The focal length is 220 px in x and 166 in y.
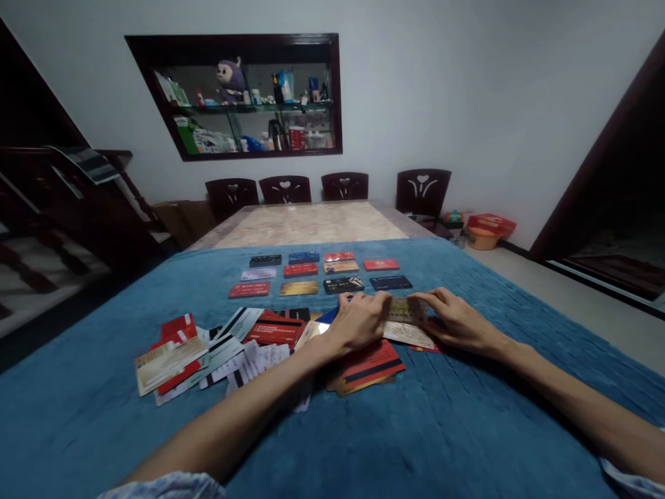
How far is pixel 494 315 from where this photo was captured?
40.3cm

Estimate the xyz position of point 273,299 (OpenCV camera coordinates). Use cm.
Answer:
(-12.9, 14.4, 47.3)

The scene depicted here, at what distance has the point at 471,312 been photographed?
0.326 metres

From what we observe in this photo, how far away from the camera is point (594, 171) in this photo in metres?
1.314

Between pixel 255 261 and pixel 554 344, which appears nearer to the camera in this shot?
pixel 554 344

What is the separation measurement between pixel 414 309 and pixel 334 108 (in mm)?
1981

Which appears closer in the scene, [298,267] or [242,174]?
[298,267]

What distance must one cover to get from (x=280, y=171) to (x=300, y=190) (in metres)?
0.267

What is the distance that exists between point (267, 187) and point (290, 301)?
5.604 ft

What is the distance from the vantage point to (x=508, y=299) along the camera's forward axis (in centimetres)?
44.2

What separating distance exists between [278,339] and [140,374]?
0.203 meters

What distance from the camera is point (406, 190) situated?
186.9cm

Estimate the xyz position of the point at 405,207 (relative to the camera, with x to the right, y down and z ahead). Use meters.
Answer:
(0.643, -0.492, 1.920)

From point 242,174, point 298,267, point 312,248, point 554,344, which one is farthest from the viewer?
point 242,174

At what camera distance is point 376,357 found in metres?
0.316

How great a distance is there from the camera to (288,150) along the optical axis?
5.879ft

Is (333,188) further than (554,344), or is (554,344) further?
(333,188)

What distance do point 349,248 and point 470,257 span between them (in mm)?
354

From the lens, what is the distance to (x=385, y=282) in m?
0.511

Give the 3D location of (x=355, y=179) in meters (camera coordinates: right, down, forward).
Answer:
(0.194, -0.806, 1.894)

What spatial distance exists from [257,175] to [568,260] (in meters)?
2.819

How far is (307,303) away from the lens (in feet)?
1.481

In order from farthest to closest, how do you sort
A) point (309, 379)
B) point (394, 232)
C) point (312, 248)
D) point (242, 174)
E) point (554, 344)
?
point (242, 174) → point (394, 232) → point (312, 248) → point (554, 344) → point (309, 379)
